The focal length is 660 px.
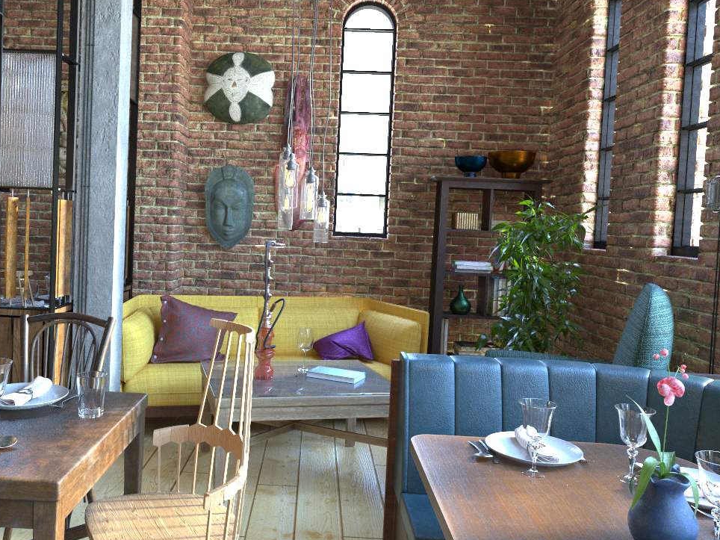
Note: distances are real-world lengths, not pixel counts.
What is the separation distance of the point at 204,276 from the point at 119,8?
2.15 meters

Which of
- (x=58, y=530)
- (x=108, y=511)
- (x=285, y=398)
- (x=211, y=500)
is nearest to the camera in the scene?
(x=58, y=530)

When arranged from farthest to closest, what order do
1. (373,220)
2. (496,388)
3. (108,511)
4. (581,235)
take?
(373,220)
(581,235)
(496,388)
(108,511)

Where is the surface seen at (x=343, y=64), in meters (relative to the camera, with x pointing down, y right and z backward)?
(-1.57, -0.13, -4.99)

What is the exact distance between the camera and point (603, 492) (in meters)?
1.74

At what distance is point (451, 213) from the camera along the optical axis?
4991 mm

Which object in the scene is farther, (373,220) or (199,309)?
(373,220)

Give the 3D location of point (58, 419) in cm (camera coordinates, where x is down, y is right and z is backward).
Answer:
(42, -84, -179)

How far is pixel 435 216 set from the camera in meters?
4.88

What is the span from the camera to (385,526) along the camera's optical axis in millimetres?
2638

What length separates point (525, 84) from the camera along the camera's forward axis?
496 centimetres

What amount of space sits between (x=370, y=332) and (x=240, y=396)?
1.76 metres

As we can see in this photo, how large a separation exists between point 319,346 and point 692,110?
257 cm

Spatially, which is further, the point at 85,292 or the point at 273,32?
the point at 273,32

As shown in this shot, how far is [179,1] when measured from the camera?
441 cm

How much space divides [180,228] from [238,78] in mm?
1175

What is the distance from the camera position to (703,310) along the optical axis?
2988mm

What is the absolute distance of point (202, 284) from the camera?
4.91 meters

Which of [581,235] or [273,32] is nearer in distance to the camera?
[581,235]

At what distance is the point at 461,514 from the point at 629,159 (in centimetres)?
275

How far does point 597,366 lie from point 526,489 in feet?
3.18

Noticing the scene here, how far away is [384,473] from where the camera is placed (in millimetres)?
3537

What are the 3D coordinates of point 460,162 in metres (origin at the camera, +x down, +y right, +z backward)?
(-0.75, 0.69, -4.64)
